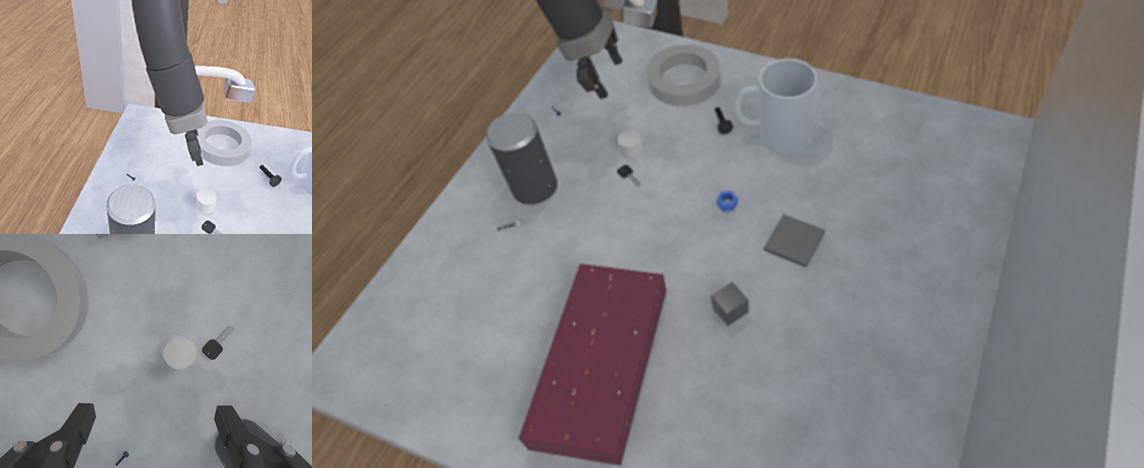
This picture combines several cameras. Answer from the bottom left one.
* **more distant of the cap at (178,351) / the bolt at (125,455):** The bolt
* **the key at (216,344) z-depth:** 21 centimeters
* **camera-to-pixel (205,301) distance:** 20 centimeters
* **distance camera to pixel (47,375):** 20 centimeters
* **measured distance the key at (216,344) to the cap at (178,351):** 5 centimeters
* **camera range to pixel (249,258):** 20 centimeters
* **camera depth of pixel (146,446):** 22 centimeters
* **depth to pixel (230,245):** 19 centimeters
